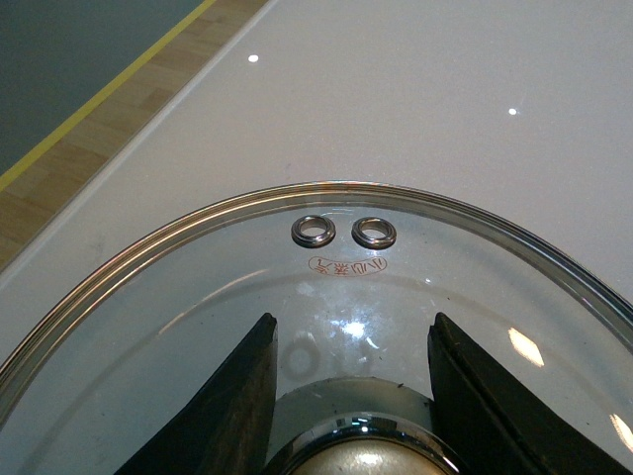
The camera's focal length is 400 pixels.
Checking: how far is point 520,286 from my camera right now in inches? A rough figure will do. Number only.
6
Based on this photo, what's the distance between point 287,405 and point 245,320 in inches? A rough figure will do. Number only.
3
How much farther off is point 553,395 than point 287,405 in inches? A rough figure will do. Number only.
2
Tell me: point 360,196 or point 448,115, which is nearer the camera?
point 360,196
depth from camera for point 336,197
Measure in inches. A rough figure will do. Number only.
7
